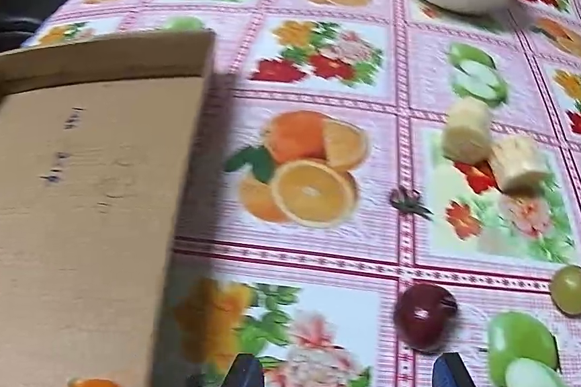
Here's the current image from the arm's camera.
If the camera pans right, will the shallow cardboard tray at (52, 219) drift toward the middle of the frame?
no
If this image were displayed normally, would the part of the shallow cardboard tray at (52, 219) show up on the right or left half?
left
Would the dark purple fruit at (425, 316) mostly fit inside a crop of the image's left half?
no
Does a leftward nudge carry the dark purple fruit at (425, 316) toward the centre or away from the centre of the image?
toward the centre
